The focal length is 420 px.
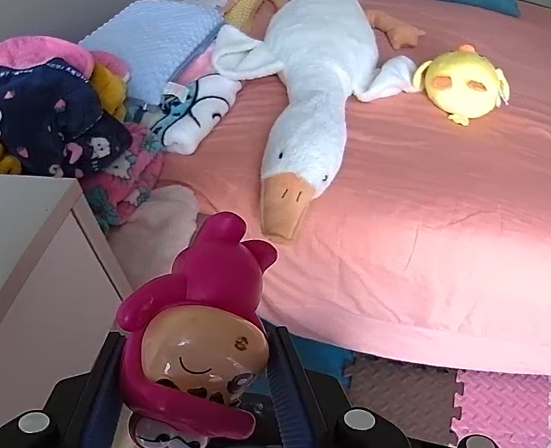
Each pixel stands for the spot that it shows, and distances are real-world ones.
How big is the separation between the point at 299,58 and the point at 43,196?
661mm

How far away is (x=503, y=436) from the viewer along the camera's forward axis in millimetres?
802

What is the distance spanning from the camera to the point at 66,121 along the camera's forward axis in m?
0.527

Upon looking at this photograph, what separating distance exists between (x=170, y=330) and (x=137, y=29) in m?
0.953

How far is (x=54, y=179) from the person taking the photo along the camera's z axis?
13.29 inches

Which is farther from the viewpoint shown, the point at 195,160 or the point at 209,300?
the point at 195,160

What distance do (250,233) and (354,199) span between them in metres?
0.192

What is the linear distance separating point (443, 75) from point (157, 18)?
2.237ft

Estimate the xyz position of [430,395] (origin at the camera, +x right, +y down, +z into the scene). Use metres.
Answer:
(0.388, 0.399, 0.897)

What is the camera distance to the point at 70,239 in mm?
339

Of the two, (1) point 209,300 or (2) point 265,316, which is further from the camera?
(2) point 265,316

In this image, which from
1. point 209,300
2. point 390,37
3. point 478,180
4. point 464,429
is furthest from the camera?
point 390,37

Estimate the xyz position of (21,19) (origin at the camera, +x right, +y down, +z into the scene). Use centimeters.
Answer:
(-55.3, -48.1, 73.8)

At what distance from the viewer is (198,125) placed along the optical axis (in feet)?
2.549

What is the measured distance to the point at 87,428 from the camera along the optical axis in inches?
2.74

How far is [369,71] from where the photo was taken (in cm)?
89.1

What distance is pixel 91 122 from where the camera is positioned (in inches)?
22.20

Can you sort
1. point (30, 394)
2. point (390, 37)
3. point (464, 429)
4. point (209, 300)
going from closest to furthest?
point (209, 300) → point (30, 394) → point (464, 429) → point (390, 37)

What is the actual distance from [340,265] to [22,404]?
0.576m

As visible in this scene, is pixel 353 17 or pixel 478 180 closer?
pixel 478 180

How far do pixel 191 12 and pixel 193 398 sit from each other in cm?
105.5

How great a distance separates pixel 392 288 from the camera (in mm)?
757

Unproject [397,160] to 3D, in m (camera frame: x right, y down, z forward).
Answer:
(0.234, -0.119, 0.762)
